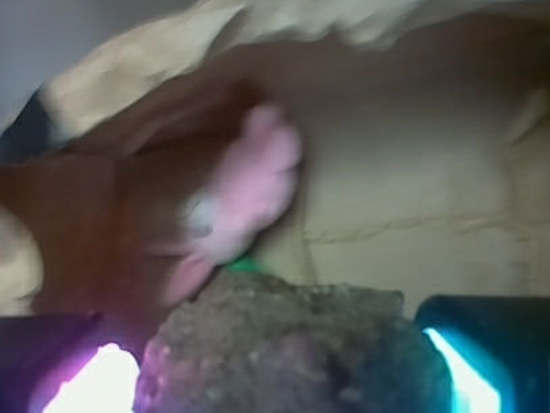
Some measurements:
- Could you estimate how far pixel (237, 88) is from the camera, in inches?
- I'd say 8.7 inches.
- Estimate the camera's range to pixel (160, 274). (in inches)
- About 9.2 inches.
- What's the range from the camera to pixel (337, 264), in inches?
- It's roughly 9.2 inches from the lens.
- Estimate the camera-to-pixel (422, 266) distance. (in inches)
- Somewhere near 8.9 inches.
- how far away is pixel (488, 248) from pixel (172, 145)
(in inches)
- My estimate is 6.6 inches.
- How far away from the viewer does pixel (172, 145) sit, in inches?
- About 9.3 inches from the camera.
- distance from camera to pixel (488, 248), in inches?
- 8.6 inches.
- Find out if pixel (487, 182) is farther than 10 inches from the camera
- No
